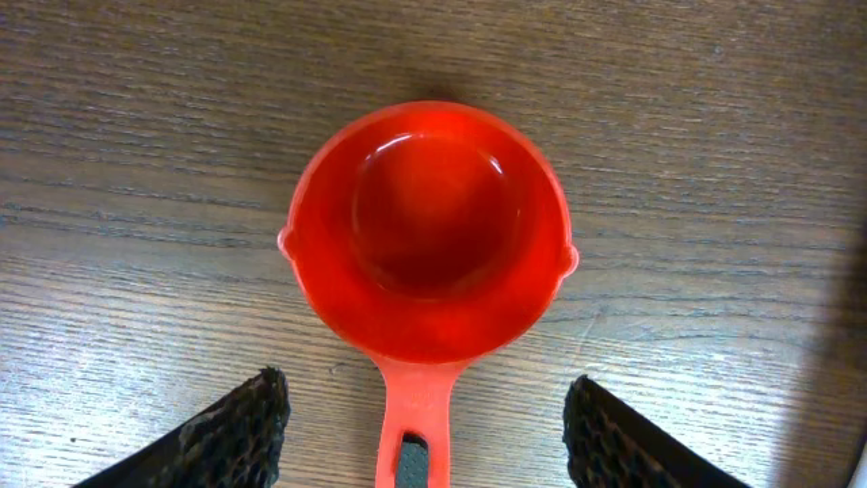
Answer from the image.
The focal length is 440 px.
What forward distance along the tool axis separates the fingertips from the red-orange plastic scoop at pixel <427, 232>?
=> 3.6 centimeters
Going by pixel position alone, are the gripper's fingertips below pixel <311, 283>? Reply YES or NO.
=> YES
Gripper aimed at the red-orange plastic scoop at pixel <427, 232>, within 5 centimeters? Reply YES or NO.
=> YES
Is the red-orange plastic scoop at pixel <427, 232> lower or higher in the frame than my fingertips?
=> higher
